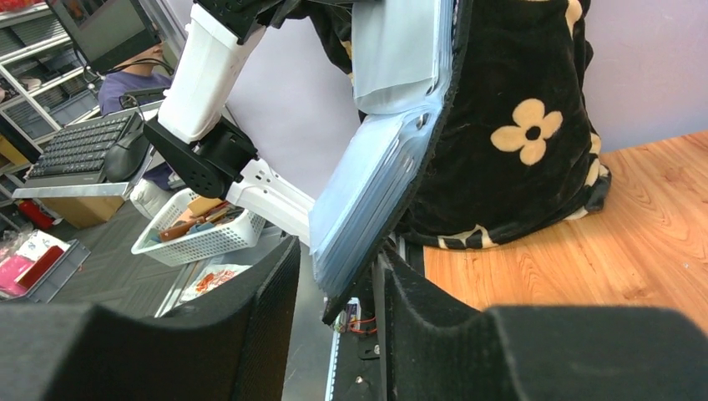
- Measured from the camera, is point [400, 29] farther than point [154, 292]? Reply YES or NO.
- NO
- Measured from the camera, is point [459, 21] farther than point [605, 90]? Reply YES or NO.
- NO
- Measured from the camera, is point [317, 45] farther than point [38, 267]? Reply YES or NO.
- NO
- What's the depth of point [88, 246] in this frame?
- Roughly 336.7 cm from the viewpoint.
